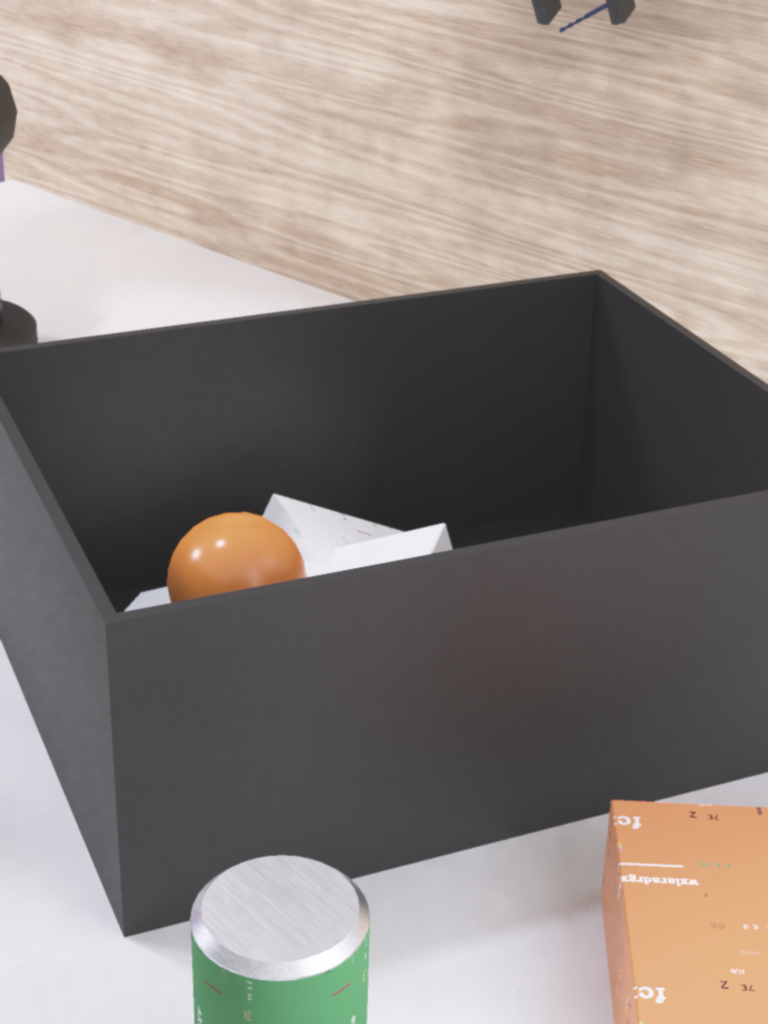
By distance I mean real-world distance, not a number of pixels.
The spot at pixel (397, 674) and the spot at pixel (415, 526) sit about 342 mm from each other.
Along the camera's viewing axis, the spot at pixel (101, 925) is 804 mm out.
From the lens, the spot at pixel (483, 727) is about 826 mm away.
